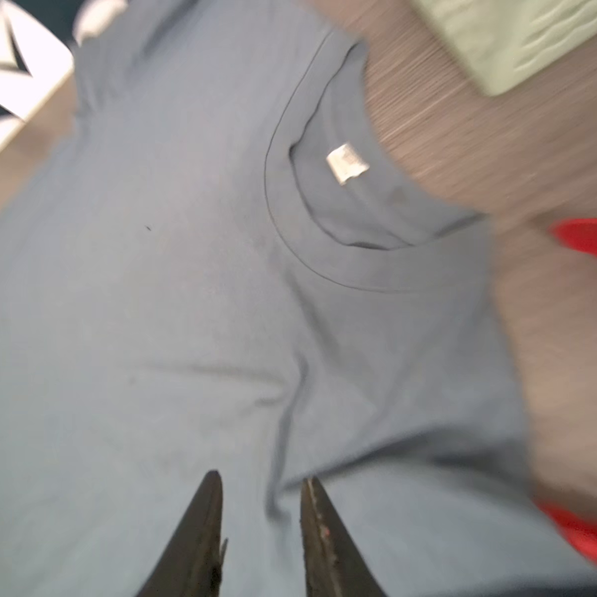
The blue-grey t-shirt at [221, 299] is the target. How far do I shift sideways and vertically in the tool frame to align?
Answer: 1.2 in to the left / 1.3 in down
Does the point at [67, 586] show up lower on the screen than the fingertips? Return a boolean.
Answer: True
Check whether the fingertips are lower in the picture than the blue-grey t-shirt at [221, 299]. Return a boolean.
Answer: True
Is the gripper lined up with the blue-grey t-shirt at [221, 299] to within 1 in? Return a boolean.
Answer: False
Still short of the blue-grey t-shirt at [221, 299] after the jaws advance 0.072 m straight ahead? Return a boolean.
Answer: True
